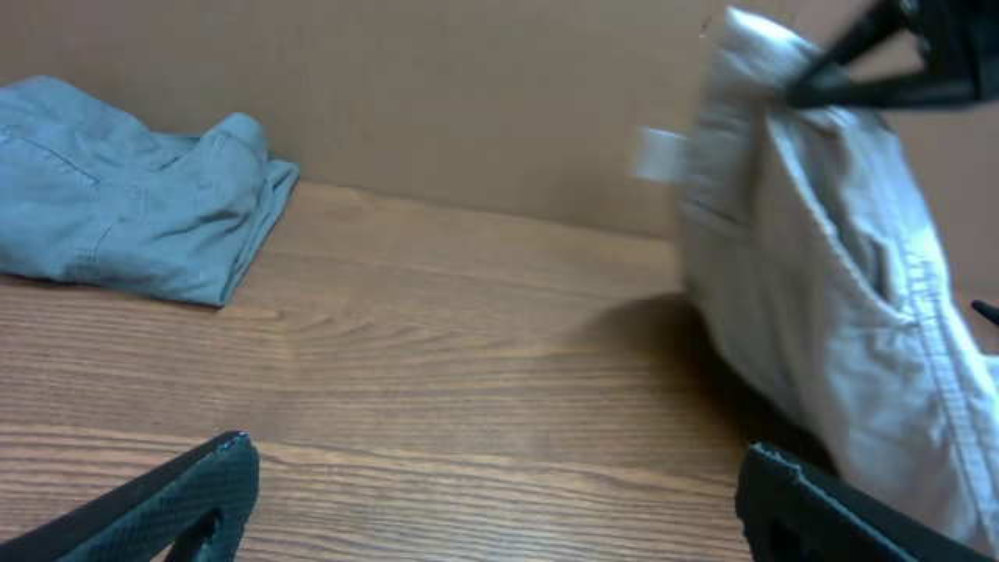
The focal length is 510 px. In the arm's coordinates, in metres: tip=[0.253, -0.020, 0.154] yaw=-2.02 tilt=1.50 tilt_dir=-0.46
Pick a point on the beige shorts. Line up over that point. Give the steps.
Beige shorts: pixel (851, 327)
Going straight down, the gripper lands: below the picture
Gap right in the picture ≈ 0.184 m
Gap up in the picture ≈ 0.140 m
Picture right, in the arm's axes = (cos(yaw), sin(yaw)) = (cos(-2.02), sin(-2.02)) = (-0.434, -0.901)
Picture up, in the arm's axes = (-sin(yaw), cos(yaw)) = (0.901, -0.434)
Move = gap right × picture right + gap up × picture up = 0.184 × (-0.434, -0.901) + 0.140 × (0.901, -0.434) = (0.046, -0.227) m
Goal = tip + move = (0.253, -0.020) + (0.046, -0.227) = (0.299, -0.247) m
Distance to move = √(0.046² + (-0.227)²) = 0.232 m
Lined up already (within 0.02 m)? 0.232 ≥ 0.02, so no
